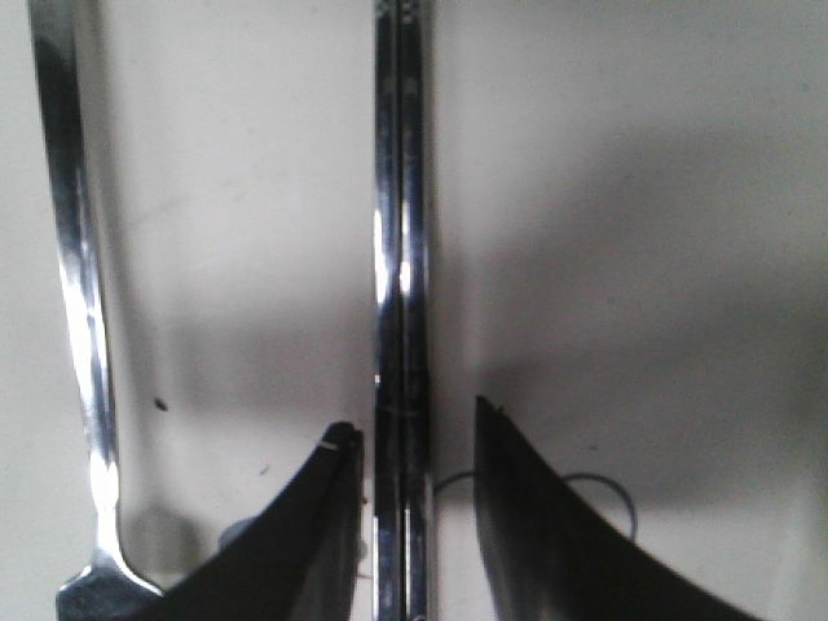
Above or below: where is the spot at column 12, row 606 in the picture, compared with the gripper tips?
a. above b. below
b. below
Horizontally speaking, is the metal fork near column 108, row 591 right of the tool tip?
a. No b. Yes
a. No
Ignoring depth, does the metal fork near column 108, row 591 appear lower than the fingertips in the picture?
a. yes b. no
a. yes
